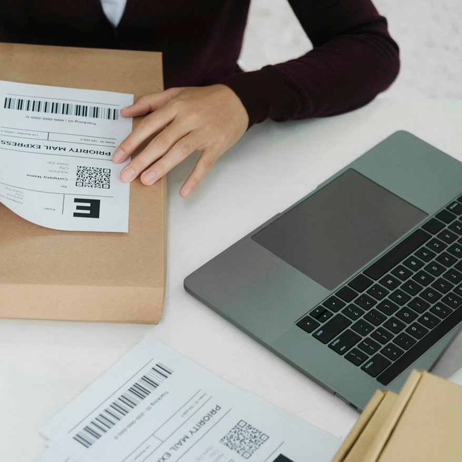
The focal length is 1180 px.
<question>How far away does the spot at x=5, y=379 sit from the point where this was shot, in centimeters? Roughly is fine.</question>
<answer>117 cm.</answer>
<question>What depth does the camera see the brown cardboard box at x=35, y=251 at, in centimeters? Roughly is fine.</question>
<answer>119 cm, roughly.</answer>
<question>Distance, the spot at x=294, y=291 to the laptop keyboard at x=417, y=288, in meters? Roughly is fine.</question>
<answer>Best guess: 0.13 m.</answer>
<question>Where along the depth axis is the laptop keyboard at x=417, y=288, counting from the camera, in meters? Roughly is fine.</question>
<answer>The laptop keyboard at x=417, y=288 sits about 1.25 m away.</answer>
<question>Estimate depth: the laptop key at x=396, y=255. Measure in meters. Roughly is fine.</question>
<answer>Somewhere near 1.28 m.</answer>
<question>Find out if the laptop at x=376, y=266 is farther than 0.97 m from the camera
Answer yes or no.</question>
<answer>Yes</answer>
